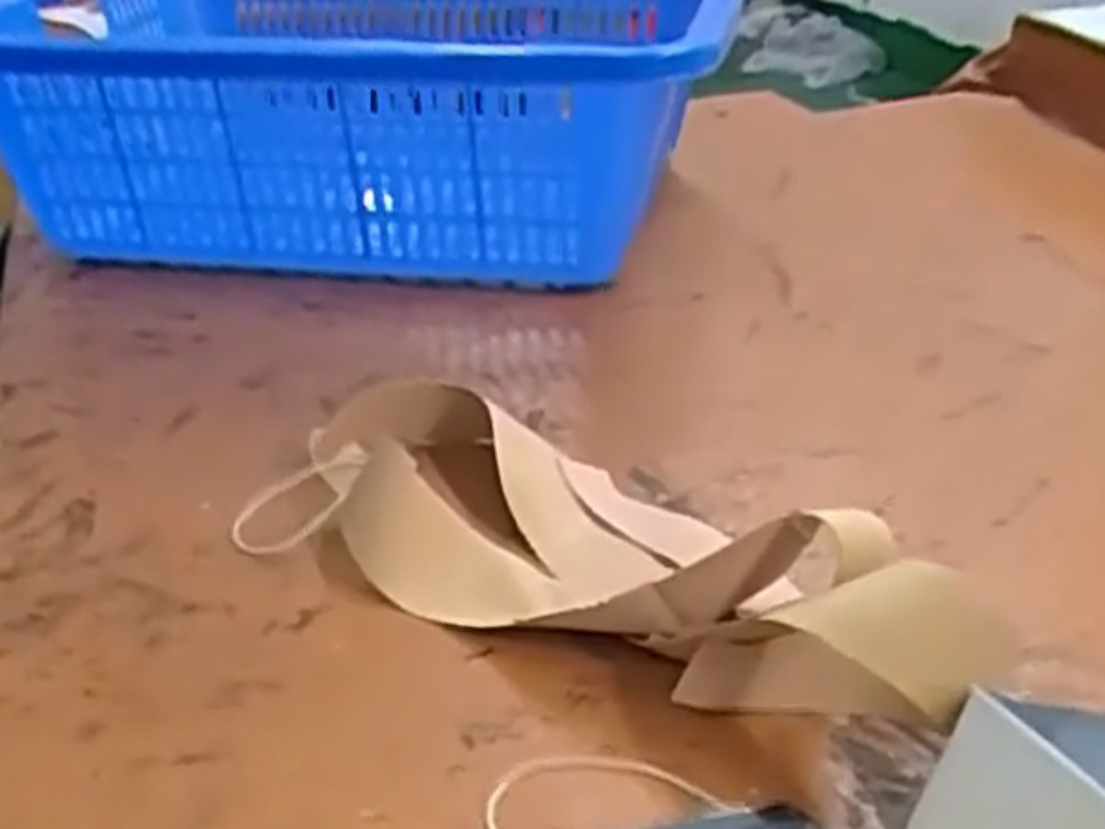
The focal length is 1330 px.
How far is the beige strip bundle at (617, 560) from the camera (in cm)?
58.0
